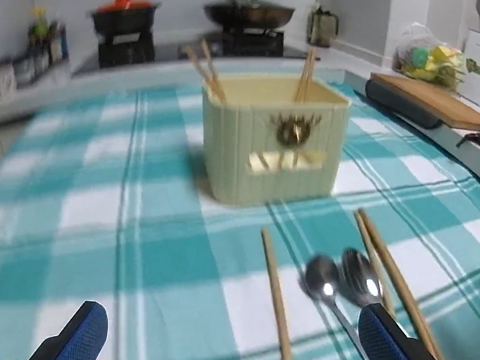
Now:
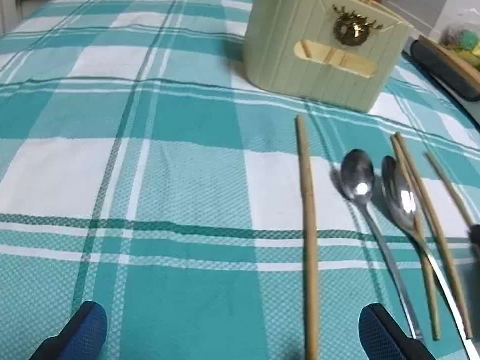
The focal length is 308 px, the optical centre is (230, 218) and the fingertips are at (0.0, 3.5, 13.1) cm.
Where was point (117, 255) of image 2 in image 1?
out of view
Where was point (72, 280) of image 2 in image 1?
out of view
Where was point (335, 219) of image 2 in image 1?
[305, 325]
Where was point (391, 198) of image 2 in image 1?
[355, 289]
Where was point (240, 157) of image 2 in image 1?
[219, 290]
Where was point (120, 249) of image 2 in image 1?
out of view
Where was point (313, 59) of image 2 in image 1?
[266, 169]
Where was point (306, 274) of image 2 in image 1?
out of view
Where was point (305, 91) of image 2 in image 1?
[267, 195]
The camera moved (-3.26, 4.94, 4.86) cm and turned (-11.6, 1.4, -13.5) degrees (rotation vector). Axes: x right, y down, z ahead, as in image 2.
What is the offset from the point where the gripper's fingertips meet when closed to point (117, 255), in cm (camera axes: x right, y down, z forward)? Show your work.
Match in image 1: out of view, so can't triangulate
Depth ≈ 15.9 cm
Right of the camera ≈ -6.2 cm
Down from the camera ≈ 2.0 cm
Offset = (right, down, depth) - fingertips = (-6.2, 2.0, 15.9) - (0.0, 3.5, 13.1) = (-6.2, -1.5, 2.8) cm
Between the fingers? no
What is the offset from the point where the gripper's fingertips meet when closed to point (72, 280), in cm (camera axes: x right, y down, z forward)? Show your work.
Match in image 1: out of view, so can't triangulate
Depth ≈ 14.3 cm
Right of the camera ≈ -8.3 cm
Down from the camera ≈ 3.2 cm
Offset = (right, down, depth) - fingertips = (-8.3, 3.2, 14.3) - (0.0, 3.5, 13.1) = (-8.3, -0.3, 1.2) cm
Between the fingers? no
